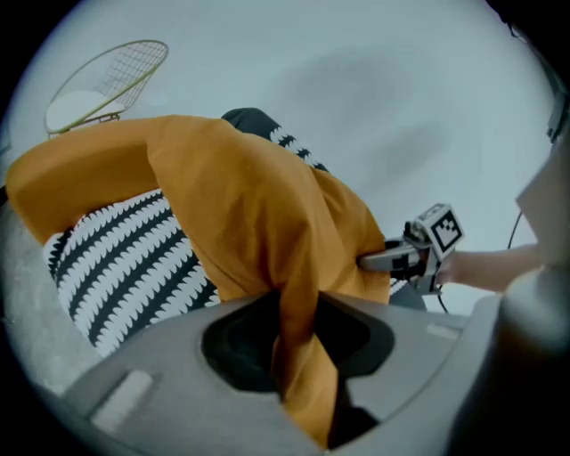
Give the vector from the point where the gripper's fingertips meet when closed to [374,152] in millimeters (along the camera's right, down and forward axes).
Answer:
(292, -317, 278)

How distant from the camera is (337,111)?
35.5 cm

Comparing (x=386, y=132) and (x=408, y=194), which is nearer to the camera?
(x=386, y=132)

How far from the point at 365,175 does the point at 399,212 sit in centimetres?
21.5

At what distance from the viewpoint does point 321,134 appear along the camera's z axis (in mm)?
404

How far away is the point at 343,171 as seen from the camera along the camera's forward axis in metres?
0.445

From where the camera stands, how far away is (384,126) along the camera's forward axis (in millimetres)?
337

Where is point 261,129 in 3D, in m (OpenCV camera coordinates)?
(-0.091, -0.326, 0.383)

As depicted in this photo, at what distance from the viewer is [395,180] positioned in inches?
16.00

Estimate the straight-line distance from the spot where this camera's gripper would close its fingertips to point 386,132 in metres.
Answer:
0.555

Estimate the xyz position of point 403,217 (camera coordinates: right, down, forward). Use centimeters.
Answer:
(47.7, -4.1, 45.6)

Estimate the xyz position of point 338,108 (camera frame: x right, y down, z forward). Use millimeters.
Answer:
(169, -404, 348)

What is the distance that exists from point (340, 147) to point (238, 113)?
380 mm

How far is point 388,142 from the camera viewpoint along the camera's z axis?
356 mm

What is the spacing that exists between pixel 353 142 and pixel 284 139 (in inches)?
9.29

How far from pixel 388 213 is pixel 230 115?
0.704 metres

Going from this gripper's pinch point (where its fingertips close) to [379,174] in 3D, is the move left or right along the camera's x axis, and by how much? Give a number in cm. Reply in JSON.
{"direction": "right", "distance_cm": 32.3}

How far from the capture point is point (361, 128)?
14.28 inches

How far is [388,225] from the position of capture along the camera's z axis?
490mm

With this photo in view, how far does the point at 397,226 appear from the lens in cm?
47.9

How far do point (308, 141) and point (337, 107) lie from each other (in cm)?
15.8

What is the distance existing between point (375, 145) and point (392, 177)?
13.3 centimetres
